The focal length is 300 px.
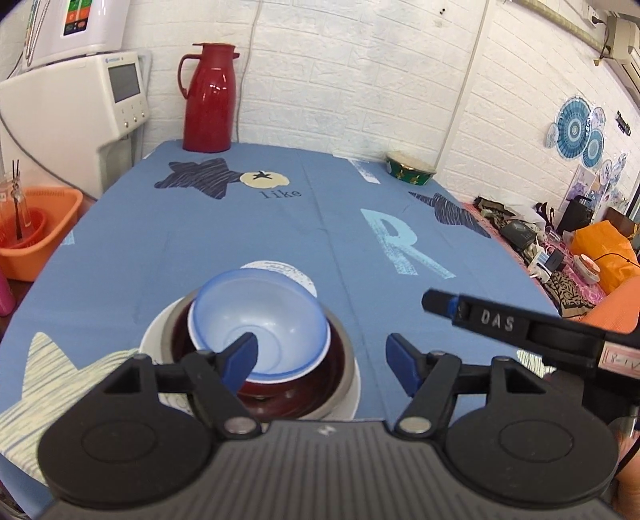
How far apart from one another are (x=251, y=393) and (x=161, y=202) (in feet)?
1.333

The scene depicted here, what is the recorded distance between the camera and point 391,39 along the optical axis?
2.242 feet

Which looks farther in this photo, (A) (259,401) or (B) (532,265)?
(B) (532,265)

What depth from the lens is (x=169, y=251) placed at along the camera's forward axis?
36.1 centimetres

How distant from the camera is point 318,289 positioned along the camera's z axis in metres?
0.375

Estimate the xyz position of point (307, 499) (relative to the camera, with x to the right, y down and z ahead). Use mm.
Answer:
(-4, 40, 40)

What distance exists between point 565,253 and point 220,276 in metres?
1.393

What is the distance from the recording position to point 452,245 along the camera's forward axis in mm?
571

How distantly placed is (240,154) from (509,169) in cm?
102.9

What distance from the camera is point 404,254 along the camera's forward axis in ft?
1.623

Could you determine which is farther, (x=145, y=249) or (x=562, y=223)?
(x=562, y=223)

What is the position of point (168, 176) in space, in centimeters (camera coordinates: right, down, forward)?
(-33.6, -18.6, 53.4)

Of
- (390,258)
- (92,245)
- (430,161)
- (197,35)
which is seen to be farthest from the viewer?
(430,161)

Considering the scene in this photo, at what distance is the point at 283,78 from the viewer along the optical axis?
0.722 m

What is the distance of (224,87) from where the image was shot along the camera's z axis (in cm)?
62.9

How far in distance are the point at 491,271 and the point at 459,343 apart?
24.6 cm

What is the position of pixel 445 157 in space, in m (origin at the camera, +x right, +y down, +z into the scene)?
(0.405, -0.383, 0.955)

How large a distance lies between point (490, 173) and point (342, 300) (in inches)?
39.18

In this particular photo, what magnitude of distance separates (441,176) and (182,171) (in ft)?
2.826

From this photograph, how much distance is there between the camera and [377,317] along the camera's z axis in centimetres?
35.8

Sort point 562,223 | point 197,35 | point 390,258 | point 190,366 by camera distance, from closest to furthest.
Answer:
1. point 190,366
2. point 390,258
3. point 197,35
4. point 562,223

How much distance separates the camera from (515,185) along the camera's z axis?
3.549 ft

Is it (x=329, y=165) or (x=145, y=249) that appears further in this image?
(x=329, y=165)
